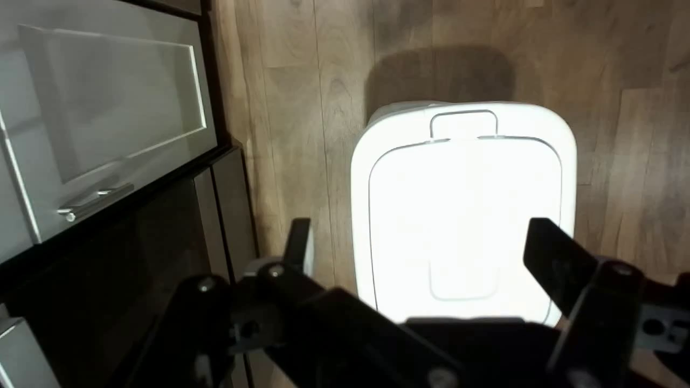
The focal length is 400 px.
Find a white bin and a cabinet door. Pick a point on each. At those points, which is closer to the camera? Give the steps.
White bin: at (463, 213), depth ≈ 55.5 cm
Cabinet door: at (125, 92), depth ≈ 63.0 cm
Compare the depths: 55.5 < 63.0
Closer to the camera: white bin
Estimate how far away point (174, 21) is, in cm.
80.9
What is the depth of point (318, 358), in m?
0.098
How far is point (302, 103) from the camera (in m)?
1.094
